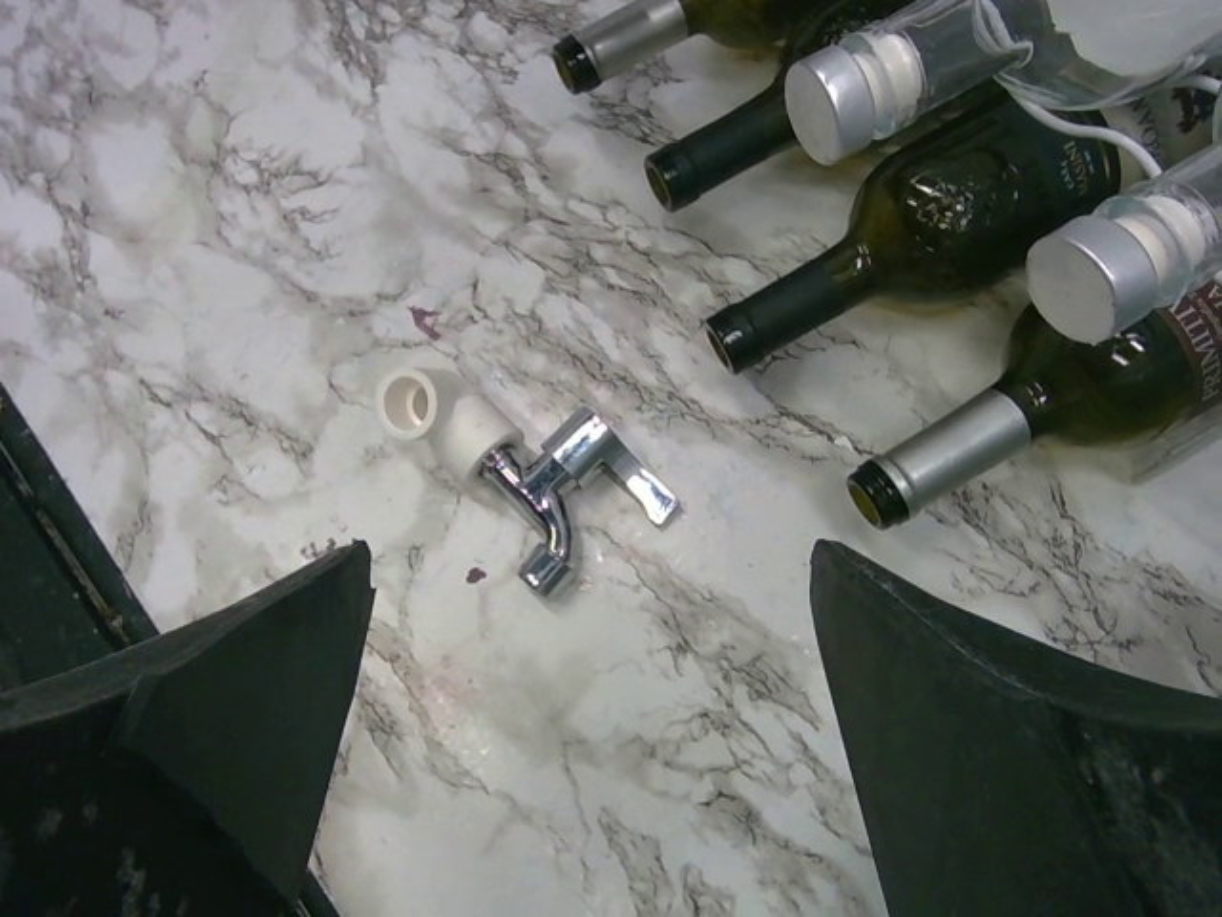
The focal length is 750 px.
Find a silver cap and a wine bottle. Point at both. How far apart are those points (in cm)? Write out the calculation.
Silver cap: pixel (1093, 277), depth: about 19.4 cm
Wine bottle: pixel (1121, 390), depth: about 28.3 cm
Difference across the image: about 7.1 cm
Depth difference = 28.3 - 19.4 = 8.9 cm
Total distance = sqrt(difference across the image^2 + depth difference^2) = sqrt(7.1^2 + 8.9^2) = 11.4 cm
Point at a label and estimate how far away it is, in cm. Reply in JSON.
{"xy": [1194, 316], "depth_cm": 27.0}
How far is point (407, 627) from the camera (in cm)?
36.0
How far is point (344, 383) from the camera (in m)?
0.409
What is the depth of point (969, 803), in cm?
8.1
